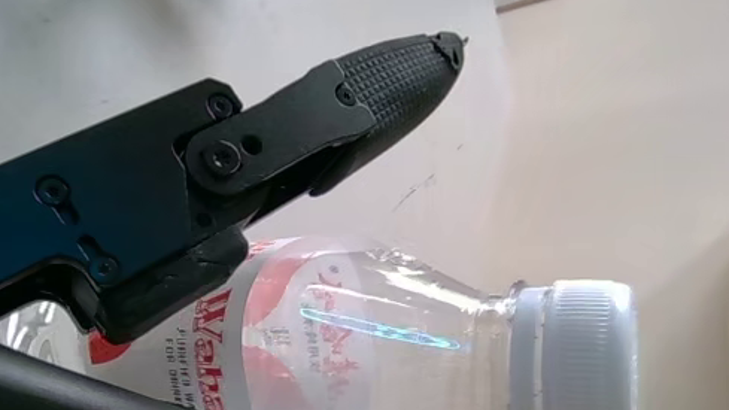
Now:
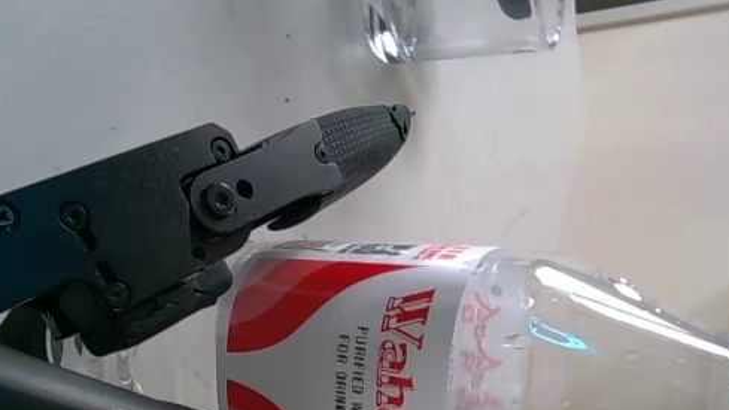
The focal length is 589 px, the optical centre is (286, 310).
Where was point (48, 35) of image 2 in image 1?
out of view
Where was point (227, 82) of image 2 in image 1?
out of view
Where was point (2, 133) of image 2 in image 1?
out of view
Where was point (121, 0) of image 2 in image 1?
out of view
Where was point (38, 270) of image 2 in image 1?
on the gripper
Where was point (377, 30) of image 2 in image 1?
out of view
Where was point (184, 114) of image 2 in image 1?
out of view
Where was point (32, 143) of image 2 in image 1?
out of view
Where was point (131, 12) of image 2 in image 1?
out of view
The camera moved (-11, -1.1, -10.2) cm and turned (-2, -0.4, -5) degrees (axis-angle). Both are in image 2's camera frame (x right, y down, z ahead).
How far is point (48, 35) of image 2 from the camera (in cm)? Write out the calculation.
Same point in image 1: out of view, so can't triangulate
Depth by eye ~ 15.3 cm
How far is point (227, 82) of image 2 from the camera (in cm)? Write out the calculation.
Same point in image 1: out of view, so can't triangulate
Depth by eye ~ 21.2 cm
